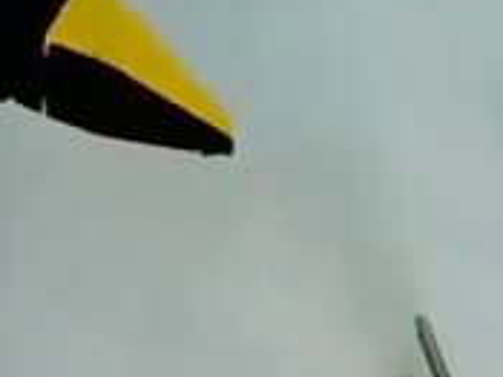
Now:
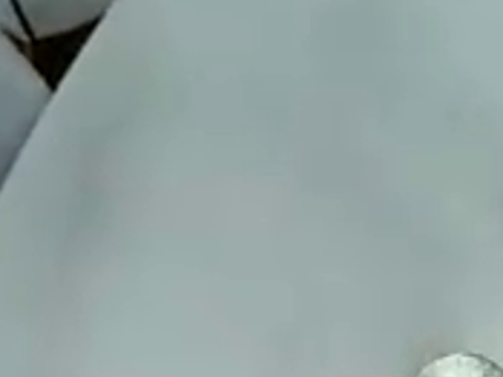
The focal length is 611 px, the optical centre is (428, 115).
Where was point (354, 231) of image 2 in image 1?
[206, 375]
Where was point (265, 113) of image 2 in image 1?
[86, 205]
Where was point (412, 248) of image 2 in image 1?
out of view
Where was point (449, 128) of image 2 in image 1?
[300, 214]
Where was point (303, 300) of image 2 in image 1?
out of view
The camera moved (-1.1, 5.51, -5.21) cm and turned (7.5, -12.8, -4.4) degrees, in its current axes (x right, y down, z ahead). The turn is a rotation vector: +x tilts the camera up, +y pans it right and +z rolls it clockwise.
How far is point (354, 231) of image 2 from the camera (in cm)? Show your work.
Same point in image 1: (206, 375)
Lens distortion: too large to triangulate
Estimated depth: about 21.9 cm
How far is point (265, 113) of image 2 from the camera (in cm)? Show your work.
Same point in image 1: (86, 205)
Lens distortion: too large to triangulate
Estimated depth: about 27.6 cm
